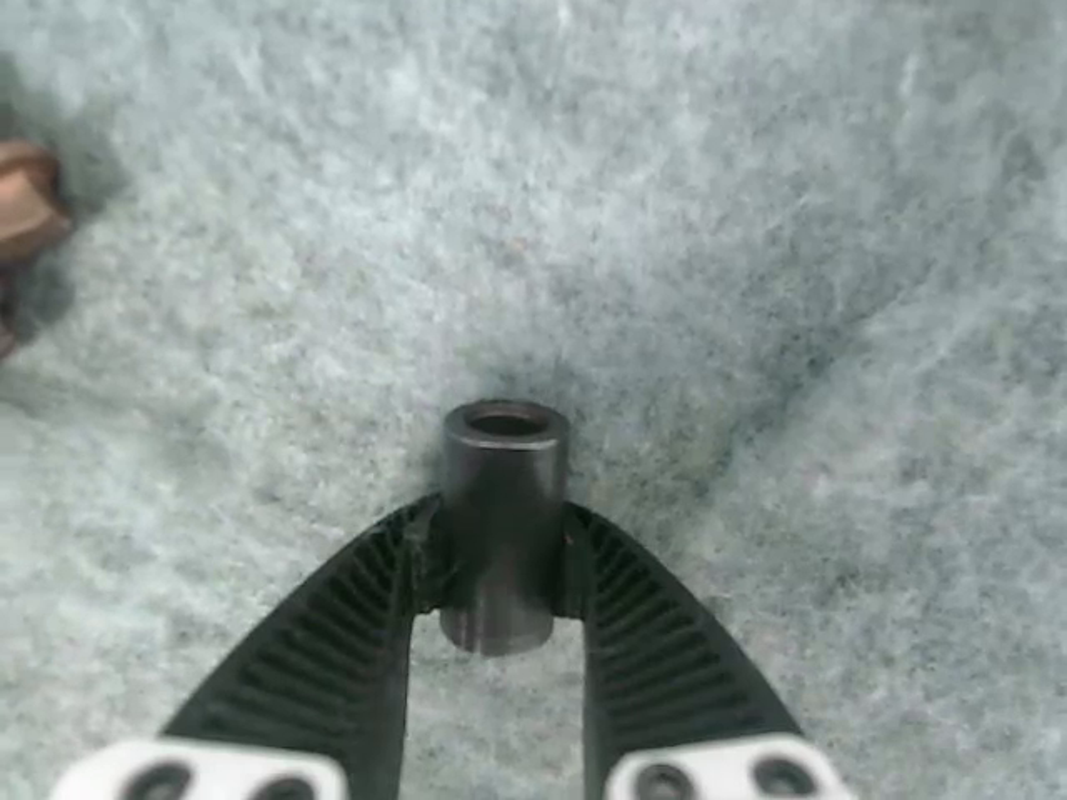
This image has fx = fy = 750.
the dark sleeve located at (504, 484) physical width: 0.6 inches
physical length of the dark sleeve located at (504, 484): 1.5 inches
